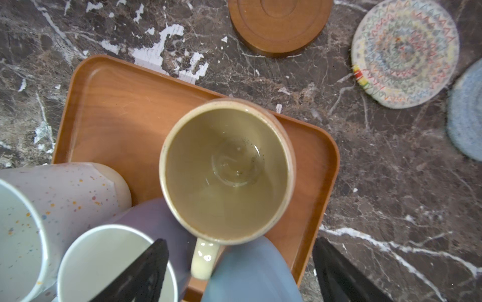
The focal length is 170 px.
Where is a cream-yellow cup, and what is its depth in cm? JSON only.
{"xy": [228, 165], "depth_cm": 19.4}
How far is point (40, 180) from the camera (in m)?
0.12
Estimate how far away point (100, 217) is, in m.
0.15
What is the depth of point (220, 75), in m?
0.20
